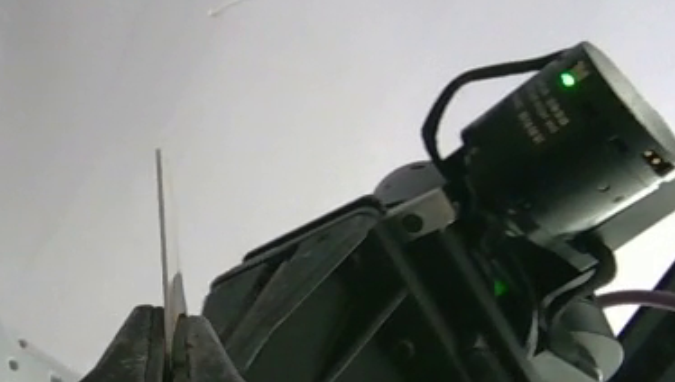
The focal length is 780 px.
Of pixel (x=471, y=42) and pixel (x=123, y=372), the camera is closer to pixel (x=123, y=372).
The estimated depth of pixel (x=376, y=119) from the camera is 727 mm.
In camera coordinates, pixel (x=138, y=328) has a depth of 122 mm.
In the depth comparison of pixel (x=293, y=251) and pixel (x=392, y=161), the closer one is pixel (x=293, y=251).
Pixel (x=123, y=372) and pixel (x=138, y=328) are 21 mm apart.
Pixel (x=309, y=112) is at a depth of 700 mm.
